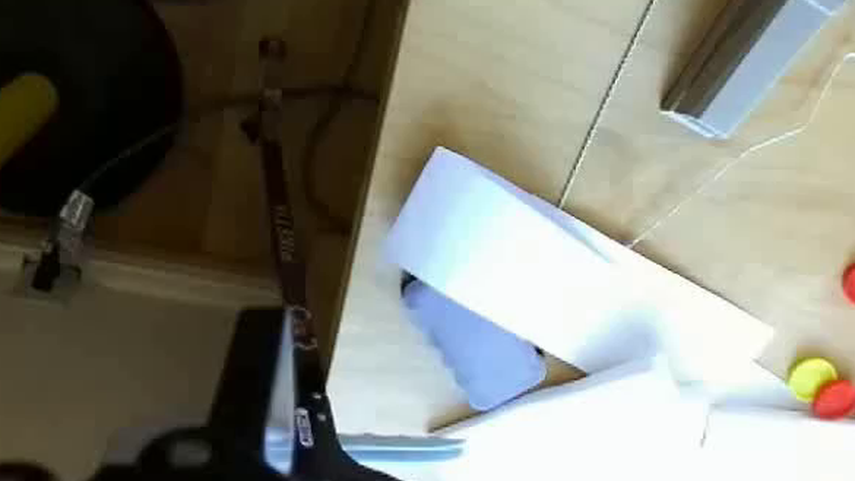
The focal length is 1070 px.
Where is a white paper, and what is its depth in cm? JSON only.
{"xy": [515, 260], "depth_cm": 67.1}
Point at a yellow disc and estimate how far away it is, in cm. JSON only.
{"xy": [814, 370], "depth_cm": 73.0}
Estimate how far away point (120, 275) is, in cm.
143.8
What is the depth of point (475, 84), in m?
0.650
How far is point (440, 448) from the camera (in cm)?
70.8
